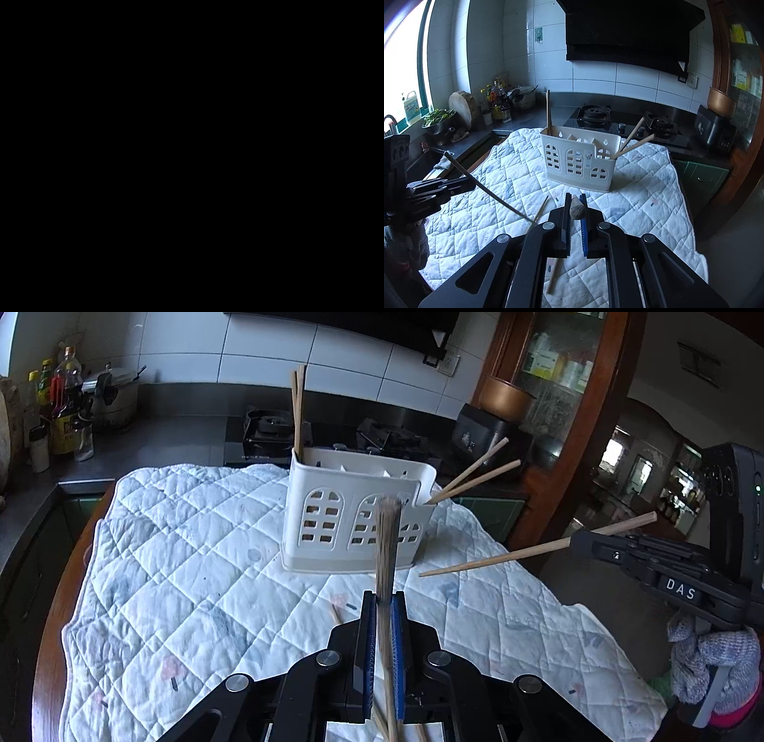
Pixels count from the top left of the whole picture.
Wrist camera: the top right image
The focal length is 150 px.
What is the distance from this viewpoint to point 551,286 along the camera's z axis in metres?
0.19

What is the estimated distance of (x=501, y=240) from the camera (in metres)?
0.06

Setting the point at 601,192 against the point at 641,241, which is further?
the point at 601,192

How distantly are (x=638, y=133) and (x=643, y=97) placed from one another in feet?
1.47

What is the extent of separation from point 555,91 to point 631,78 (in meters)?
0.60

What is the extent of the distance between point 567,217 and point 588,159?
25.5cm

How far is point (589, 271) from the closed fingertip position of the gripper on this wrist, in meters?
0.20

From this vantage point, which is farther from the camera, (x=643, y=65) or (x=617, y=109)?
(x=617, y=109)

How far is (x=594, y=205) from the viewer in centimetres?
35.0

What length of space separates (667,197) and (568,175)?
11.44 inches

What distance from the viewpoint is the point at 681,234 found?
0.25 meters

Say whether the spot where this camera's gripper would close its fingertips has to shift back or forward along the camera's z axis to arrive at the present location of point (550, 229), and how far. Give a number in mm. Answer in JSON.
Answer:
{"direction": "back", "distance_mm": 56}

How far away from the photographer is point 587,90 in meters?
1.04

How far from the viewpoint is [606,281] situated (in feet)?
0.64

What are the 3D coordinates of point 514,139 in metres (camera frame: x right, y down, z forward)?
(-0.270, -0.097, 0.629)

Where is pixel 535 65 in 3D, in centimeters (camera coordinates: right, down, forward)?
(-31.3, -79.4, 99.5)

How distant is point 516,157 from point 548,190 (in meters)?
0.21

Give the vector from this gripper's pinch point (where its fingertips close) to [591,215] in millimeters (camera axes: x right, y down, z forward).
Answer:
(11, 0, -36)

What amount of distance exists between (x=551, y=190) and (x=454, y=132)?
2.831ft

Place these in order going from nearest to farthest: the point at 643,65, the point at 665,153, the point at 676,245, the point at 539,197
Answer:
the point at 676,245 → the point at 539,197 → the point at 665,153 → the point at 643,65

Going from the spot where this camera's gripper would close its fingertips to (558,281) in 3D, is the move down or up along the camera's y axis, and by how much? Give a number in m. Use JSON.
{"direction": "down", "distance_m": 0.183}

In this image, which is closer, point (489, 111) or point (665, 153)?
point (665, 153)

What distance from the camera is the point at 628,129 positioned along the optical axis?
0.77m

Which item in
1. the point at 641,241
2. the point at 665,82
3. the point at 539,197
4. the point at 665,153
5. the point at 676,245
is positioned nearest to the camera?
the point at 641,241

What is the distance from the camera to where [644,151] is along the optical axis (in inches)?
21.28

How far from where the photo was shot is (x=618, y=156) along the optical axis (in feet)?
1.01

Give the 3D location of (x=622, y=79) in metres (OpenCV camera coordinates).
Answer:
(0.363, -0.607, 0.914)
